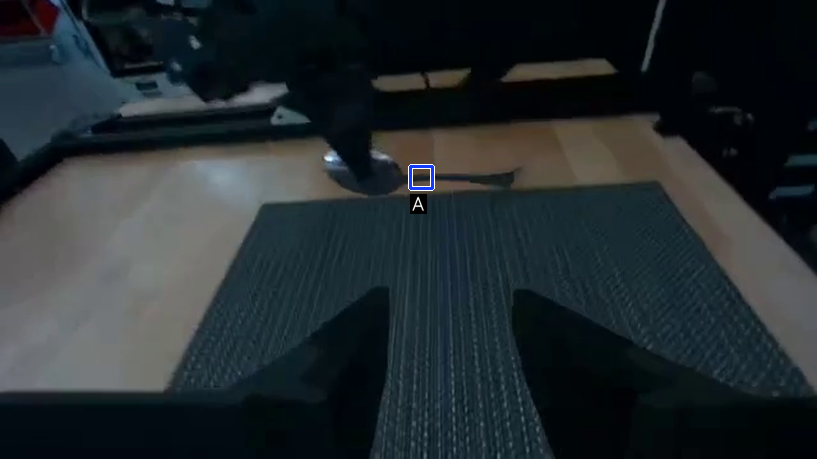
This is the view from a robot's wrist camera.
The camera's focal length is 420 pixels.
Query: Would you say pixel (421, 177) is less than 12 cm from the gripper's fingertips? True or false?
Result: false
